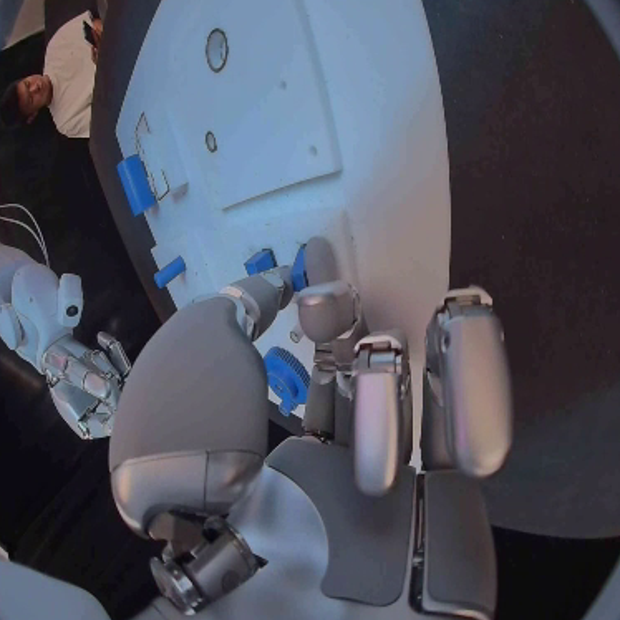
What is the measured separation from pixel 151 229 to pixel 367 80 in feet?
1.072

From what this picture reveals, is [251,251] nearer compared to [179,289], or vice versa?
[251,251]

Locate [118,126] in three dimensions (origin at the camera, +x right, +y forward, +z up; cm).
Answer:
(-26.7, 20.7, 21.0)

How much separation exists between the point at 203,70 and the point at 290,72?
2.82 inches

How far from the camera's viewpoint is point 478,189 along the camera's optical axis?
0.240 ft

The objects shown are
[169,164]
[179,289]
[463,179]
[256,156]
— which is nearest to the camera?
[463,179]

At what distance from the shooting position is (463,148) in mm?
69

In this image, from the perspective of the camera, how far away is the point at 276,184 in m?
0.122

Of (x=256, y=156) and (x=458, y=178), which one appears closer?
(x=458, y=178)

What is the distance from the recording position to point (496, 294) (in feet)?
0.284

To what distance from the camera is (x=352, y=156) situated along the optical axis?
0.096 meters

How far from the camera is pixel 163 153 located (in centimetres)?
15.5

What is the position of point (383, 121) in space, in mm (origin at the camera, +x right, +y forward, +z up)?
(32, 80, 63)

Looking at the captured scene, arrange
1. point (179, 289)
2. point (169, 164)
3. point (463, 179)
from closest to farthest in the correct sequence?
point (463, 179)
point (169, 164)
point (179, 289)

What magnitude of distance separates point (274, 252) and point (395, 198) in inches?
3.33

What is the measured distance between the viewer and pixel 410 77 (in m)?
0.065

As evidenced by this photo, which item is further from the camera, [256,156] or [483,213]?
[256,156]

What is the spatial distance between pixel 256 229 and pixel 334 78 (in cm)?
9.3

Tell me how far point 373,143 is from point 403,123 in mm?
15

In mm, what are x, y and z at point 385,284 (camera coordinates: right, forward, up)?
(41, 121, 11)

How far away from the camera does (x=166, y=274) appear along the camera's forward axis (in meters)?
0.226

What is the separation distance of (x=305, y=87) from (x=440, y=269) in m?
0.093

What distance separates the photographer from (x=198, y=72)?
10.7 cm
